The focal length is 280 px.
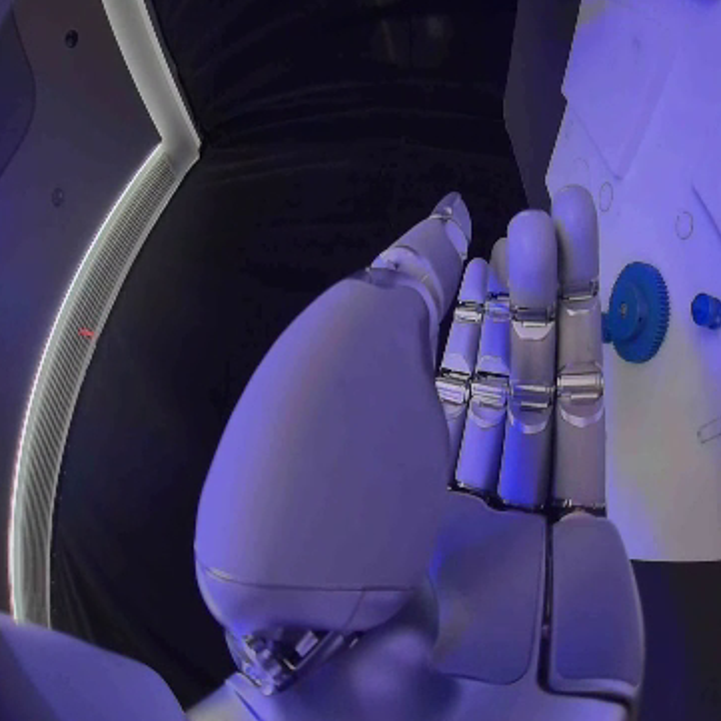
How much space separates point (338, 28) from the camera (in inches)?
30.61

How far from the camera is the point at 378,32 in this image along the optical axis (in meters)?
0.76

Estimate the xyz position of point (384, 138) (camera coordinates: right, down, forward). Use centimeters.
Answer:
(7.9, -73.4, 96.8)

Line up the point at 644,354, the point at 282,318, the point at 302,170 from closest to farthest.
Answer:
the point at 644,354, the point at 282,318, the point at 302,170

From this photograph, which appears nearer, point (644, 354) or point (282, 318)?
point (644, 354)

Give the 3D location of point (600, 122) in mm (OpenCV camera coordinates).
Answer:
(206, -165, 136)

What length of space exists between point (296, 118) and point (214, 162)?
47.6cm

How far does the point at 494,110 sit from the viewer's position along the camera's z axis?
2.696ft

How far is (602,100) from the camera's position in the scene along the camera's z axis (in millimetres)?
125

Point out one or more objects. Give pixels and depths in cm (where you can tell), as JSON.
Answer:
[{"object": "small peg", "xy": [708, 308]}, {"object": "gear", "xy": [638, 314], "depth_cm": 11.5}]

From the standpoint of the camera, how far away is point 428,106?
2.987 ft

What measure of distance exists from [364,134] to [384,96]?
0.556 ft

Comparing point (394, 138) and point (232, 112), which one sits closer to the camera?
point (394, 138)

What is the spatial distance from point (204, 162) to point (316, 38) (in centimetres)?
79.1

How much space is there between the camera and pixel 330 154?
39.49 inches

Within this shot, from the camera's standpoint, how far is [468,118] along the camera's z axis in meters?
0.91

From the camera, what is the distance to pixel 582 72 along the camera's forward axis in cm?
14.2

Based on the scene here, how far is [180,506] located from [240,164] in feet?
3.87
